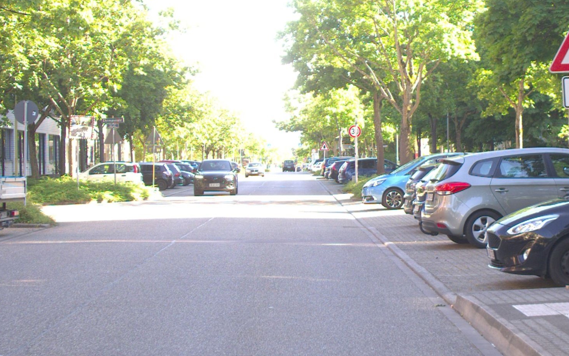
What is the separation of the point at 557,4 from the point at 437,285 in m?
10.9

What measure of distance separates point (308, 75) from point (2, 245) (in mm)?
39547

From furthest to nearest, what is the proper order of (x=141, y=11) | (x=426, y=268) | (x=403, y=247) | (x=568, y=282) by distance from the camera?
(x=141, y=11), (x=403, y=247), (x=426, y=268), (x=568, y=282)

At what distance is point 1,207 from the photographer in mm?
27343

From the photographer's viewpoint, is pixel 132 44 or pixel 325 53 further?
pixel 325 53

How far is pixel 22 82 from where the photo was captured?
5807 cm

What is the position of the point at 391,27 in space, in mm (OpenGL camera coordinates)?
(4531, 6314, -55890)

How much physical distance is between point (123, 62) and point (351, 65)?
39.4 ft

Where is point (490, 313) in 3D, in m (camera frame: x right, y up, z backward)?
(1.90, -1.24, -12.14)

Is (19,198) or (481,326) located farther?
(19,198)

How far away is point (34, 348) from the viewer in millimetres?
10623

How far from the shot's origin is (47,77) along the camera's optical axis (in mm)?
55630

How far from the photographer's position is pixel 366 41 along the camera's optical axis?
60.7 m

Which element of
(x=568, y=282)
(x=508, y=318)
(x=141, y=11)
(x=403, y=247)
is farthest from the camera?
(x=141, y=11)

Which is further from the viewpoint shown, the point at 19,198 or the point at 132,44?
the point at 132,44

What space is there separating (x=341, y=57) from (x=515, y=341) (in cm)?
4647

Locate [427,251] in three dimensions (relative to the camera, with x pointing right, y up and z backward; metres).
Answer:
(2.32, -1.18, -21.44)

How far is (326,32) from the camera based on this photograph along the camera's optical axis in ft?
208

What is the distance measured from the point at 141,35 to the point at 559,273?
128 feet

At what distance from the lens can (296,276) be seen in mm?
16943

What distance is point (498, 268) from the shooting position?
1750 cm

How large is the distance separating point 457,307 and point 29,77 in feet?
151

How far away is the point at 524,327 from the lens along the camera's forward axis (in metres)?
10.8
